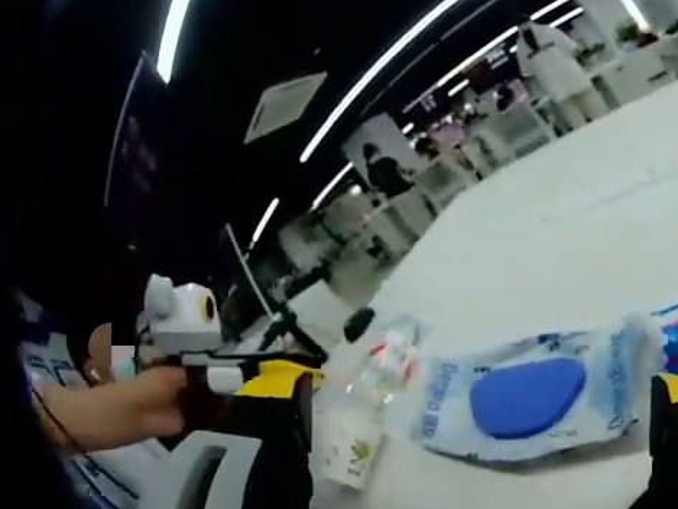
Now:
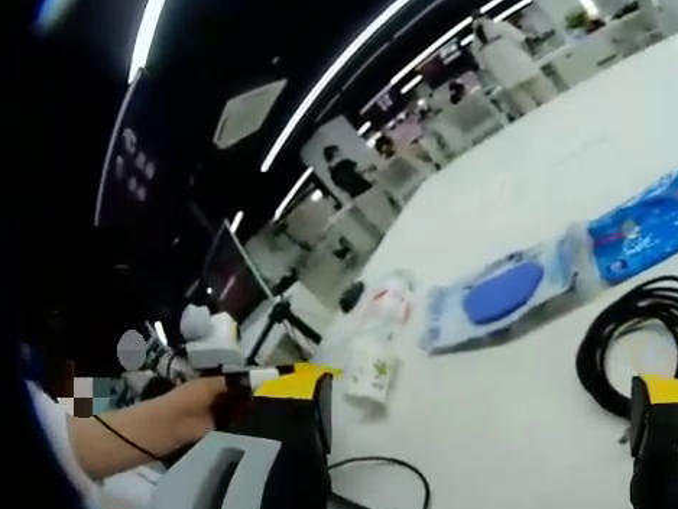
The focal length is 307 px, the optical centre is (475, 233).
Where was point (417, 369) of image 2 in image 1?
[406, 457]
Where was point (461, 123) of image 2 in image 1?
[505, 133]
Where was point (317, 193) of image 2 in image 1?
[356, 187]
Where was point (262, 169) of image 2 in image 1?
[301, 159]
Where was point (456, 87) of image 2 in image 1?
[504, 92]
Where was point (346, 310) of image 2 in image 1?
[350, 339]
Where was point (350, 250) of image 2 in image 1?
[383, 250]
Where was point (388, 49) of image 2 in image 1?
[435, 50]
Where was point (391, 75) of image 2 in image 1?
[437, 77]
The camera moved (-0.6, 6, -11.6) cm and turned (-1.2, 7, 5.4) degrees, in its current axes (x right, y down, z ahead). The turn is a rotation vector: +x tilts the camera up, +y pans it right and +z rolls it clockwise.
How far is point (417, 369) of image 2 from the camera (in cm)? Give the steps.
In image 1: (406, 457)
Lens distortion: too large to triangulate
Depth ≈ 35.2 cm
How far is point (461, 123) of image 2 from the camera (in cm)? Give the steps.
In image 1: (505, 133)
Lens distortion: small
Without the rotation = (505, 133) rotated by (1.2, -7, -5.4) degrees = (458, 125)
Parallax in x = 458 - 461 = -3 px, too small to triangulate
Depth ≈ 281.2 cm
